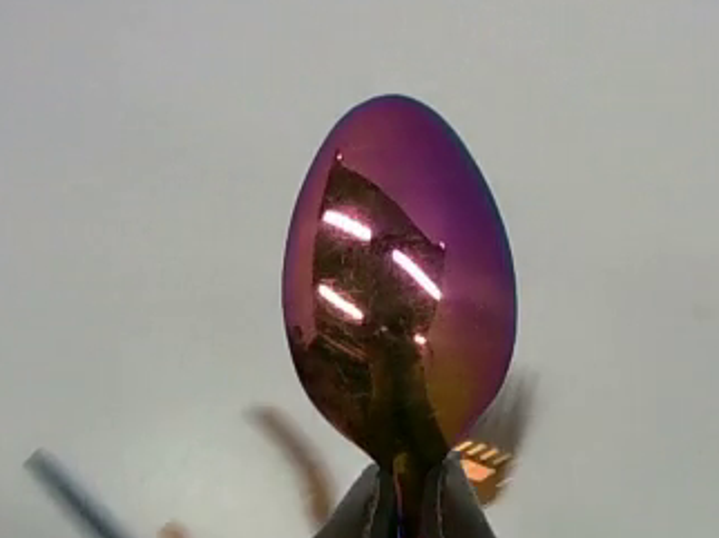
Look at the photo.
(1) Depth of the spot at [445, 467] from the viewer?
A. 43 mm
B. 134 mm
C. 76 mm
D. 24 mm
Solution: B
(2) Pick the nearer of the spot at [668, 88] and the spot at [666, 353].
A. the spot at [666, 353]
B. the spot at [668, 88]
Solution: A
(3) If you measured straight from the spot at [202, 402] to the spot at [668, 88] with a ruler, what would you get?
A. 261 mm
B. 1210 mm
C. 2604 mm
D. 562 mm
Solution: A
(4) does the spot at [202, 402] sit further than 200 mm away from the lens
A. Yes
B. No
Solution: A
